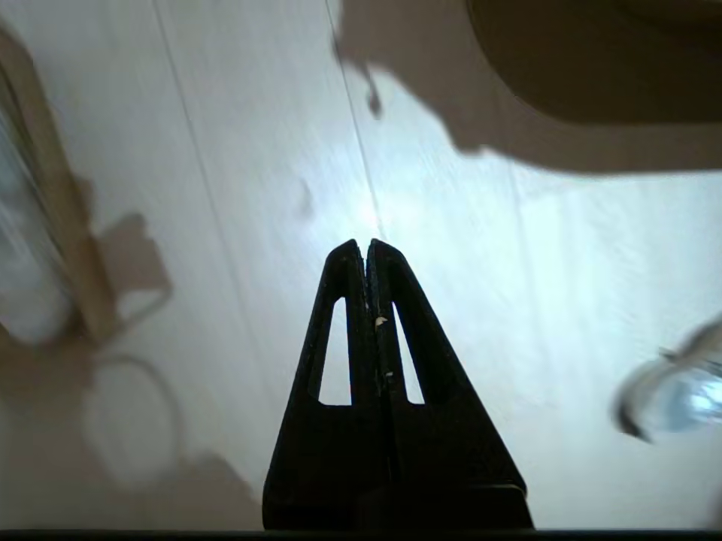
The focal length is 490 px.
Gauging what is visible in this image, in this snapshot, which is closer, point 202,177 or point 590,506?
point 202,177

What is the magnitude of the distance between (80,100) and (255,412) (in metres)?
0.46

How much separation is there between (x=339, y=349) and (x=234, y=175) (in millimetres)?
266

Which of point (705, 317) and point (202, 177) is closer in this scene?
point (202, 177)

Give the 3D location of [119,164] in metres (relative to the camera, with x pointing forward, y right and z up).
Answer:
(0.576, -0.299, 0.132)

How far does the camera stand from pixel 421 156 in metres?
0.69

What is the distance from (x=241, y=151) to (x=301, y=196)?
0.10 m

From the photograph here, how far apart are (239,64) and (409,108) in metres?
0.23

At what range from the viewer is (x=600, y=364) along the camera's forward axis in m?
0.81

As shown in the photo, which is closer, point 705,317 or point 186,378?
point 186,378

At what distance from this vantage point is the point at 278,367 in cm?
65.9

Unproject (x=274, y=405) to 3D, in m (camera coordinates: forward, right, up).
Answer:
(0.663, -0.122, -0.187)

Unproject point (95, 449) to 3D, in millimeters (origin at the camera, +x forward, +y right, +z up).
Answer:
(602, -347, -234)

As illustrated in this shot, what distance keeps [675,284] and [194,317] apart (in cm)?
76.9

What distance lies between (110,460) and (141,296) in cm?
22.4

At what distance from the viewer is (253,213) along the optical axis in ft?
2.06

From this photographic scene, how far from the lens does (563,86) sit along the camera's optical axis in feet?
2.41

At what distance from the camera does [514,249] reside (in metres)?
0.74

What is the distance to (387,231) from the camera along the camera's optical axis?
2.160 ft

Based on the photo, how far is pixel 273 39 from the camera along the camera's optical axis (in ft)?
2.00

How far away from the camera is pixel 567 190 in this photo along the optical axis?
2.484 feet
